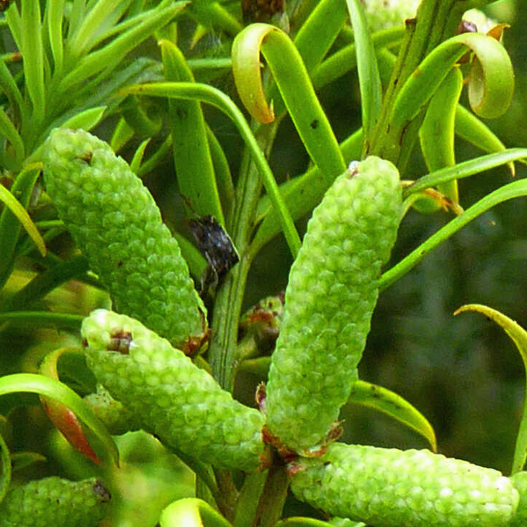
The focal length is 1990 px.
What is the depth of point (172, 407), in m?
0.139
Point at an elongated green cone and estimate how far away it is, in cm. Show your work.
Position in the image: (330, 303)
Opposite edges: (288, 448), (374, 158)
Size in the image = √((374 - 288)² + (448 - 158)²) = 302 px
Real size ≈ 2.1 cm
Depth = focal length · real size / size in the image = 1990 · 2.1 / 302 = 13.8 cm
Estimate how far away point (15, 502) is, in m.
0.152
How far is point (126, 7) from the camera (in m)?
0.164
